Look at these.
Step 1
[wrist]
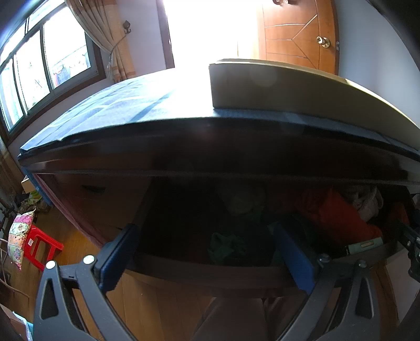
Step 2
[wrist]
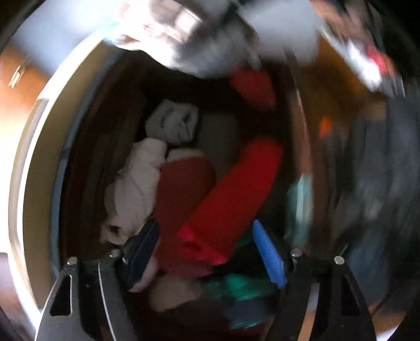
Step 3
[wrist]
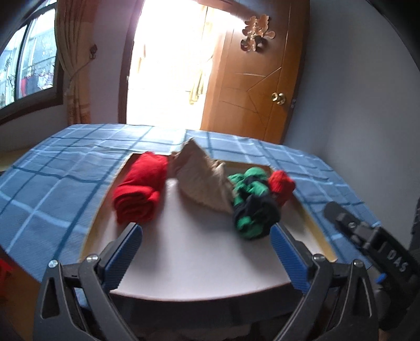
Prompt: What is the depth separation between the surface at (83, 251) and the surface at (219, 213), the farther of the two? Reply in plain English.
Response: In this image, the surface at (219, 213) is behind the surface at (83, 251) by roughly 11.2 cm.

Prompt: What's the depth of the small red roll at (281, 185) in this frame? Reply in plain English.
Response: Looking through the camera, the small red roll at (281, 185) is about 22.8 cm away.

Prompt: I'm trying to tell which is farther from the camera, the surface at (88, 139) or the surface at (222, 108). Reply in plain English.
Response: Between the surface at (88, 139) and the surface at (222, 108), the one lying at greater depth is the surface at (222, 108).

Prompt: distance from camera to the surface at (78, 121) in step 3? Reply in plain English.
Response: Measured from the camera, the surface at (78, 121) in step 3 is 79.8 cm away.

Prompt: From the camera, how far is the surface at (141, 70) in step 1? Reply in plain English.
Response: Looking through the camera, the surface at (141, 70) in step 1 is about 96.1 cm away.

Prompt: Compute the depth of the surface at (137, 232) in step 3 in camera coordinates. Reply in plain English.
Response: The z-distance from the camera to the surface at (137, 232) in step 3 is 9.8 cm.

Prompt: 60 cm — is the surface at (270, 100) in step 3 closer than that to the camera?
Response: No

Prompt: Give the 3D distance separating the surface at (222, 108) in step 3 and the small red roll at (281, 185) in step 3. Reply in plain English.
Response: A string stretched from the surface at (222, 108) in step 3 to the small red roll at (281, 185) in step 3 would measure 123.1 cm.

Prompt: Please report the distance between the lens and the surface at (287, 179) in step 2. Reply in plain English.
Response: The distance from the camera to the surface at (287, 179) in step 2 is 18.6 cm.

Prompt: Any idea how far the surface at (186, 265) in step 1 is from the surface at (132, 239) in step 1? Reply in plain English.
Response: The real-world distance between the surface at (186, 265) in step 1 and the surface at (132, 239) in step 1 is approximately 4.2 cm.

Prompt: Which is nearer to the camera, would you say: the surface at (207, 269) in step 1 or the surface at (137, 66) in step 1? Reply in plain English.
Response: Of the surface at (137, 66) in step 1 and the surface at (207, 269) in step 1, the one nearer the lens is the surface at (207, 269) in step 1.

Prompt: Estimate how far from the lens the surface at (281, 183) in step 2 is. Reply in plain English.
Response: The surface at (281, 183) in step 2 has a depth from the camera of 18.8 cm.

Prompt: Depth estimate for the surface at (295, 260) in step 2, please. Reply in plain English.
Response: The surface at (295, 260) in step 2 has a depth from the camera of 6.4 cm.

